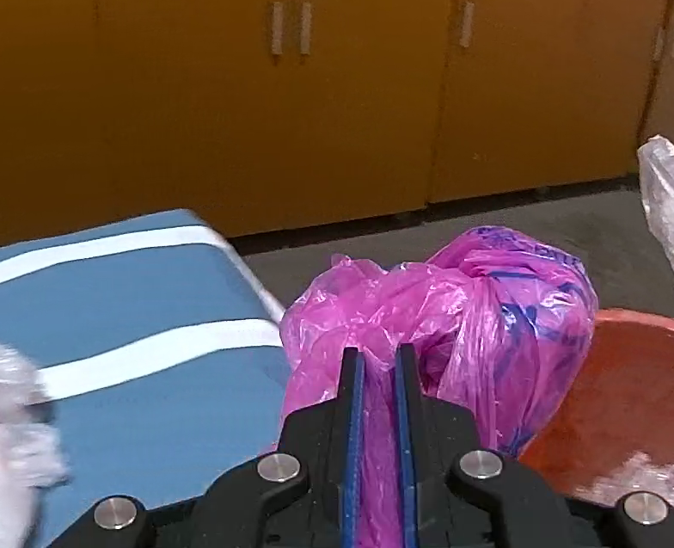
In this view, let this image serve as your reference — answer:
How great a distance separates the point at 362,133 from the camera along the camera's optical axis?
1.177 m

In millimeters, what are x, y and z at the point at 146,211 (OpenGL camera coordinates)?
(-415, 130, -1097)

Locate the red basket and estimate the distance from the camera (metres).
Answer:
[658,403], 0.391 metres

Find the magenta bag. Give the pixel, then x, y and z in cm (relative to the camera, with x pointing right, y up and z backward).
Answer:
(451, 325), at (2.7, -1.3, -12.5)

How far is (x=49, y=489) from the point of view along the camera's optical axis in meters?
0.239

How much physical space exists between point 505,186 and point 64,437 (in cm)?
136.8

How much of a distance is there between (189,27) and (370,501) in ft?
3.285

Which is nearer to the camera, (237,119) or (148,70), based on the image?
(148,70)

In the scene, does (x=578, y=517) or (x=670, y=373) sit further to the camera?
(x=670, y=373)

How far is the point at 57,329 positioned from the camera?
1.098ft

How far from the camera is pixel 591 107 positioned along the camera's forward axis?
4.475 feet

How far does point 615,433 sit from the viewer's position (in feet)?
1.378

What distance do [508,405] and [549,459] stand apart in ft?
1.215

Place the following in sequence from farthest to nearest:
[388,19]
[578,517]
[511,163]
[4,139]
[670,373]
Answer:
[511,163] → [388,19] → [4,139] → [670,373] → [578,517]

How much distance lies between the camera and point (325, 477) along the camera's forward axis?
3.19 inches

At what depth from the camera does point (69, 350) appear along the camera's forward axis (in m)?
0.320

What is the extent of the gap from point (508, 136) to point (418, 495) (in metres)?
1.386

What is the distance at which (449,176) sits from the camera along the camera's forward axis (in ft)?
4.396

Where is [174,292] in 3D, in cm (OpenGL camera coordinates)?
(-11.8, -1.4, -37.4)
